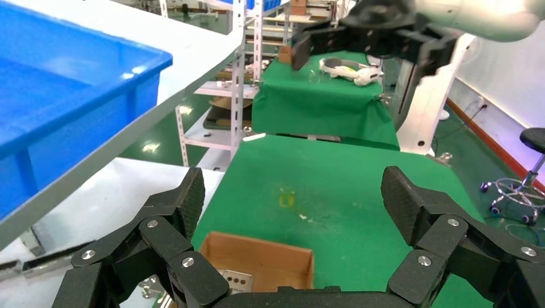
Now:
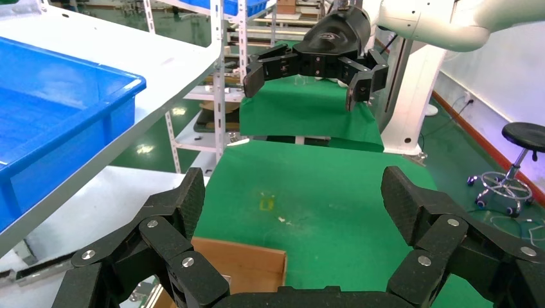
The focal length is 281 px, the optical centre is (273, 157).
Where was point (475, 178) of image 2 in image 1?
[490, 184]
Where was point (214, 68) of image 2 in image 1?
[235, 56]
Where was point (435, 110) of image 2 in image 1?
[446, 115]
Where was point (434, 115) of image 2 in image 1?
[445, 119]
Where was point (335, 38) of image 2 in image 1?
[387, 12]
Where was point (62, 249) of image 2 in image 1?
[70, 241]
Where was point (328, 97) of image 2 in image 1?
[343, 95]
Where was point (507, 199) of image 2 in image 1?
[523, 207]
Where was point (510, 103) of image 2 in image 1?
[526, 109]
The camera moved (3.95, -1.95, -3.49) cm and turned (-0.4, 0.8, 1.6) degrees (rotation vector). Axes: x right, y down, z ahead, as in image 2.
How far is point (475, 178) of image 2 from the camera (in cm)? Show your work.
In image 1: (490, 184)
Lens distortion: small
Corrected for the turn = (490, 184) rotated by (0.4, -0.8, -1.6) degrees = (484, 176)
Shift in x = 484 - 475 = 9 px, too small to triangulate
Depth ≈ 220.4 cm
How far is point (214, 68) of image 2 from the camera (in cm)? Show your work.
In image 1: (235, 56)
Lens distortion: small
Corrected for the turn = (235, 56) rotated by (0.4, -0.8, -1.6) degrees = (228, 55)
Shift in x = 228 - 214 = 14 px
Pixels from centre = 228 - 273 = -45 px
Depth = (focal length * move right - pixels from centre * move ahead) / shift = (281 * 3.95 - (-45) * (-3.49)) / 14 = (1109.95 - 157.05) / 14 = 952.9 / 14 = 68.1 cm
